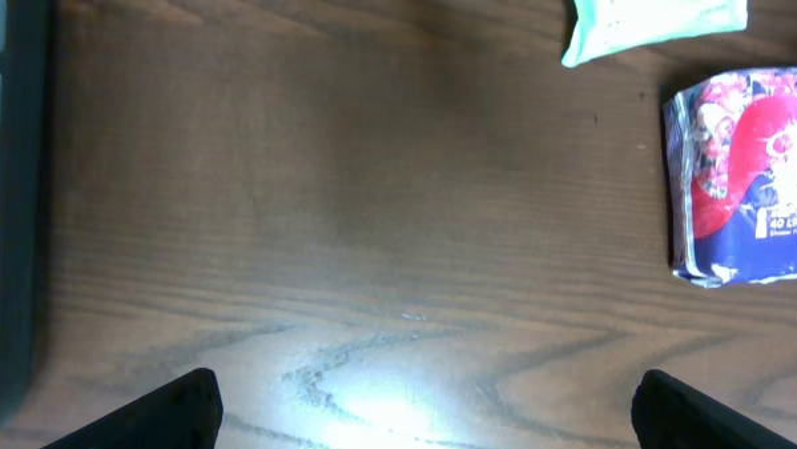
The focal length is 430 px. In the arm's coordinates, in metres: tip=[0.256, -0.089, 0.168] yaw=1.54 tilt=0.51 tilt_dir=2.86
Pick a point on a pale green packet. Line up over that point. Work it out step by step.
Pale green packet: at (619, 24)
Where the gripper would land: (383, 303)
Gap right in the picture ≈ 0.154 m
Gap up in the picture ≈ 0.188 m
Picture right, in the arm's axes = (cos(yaw), sin(yaw)) = (cos(1.54), sin(1.54)) = (0.031, 1.000)
Picture up, in the arm's axes = (-sin(yaw), cos(yaw)) = (-1.000, 0.031)
Move = gap right × picture right + gap up × picture up = 0.154 × (0.031, 1.000) + 0.188 × (-1.000, 0.031) = (-0.183, 0.160) m
New position = tip + move = (0.256, -0.089) + (-0.183, 0.160) = (0.073, 0.071) m
Distance to move = √((-0.183)² + 0.160²) = 0.243 m
Lined up to begin with (within 0.02 m)? 0.243 ≥ 0.02, so no
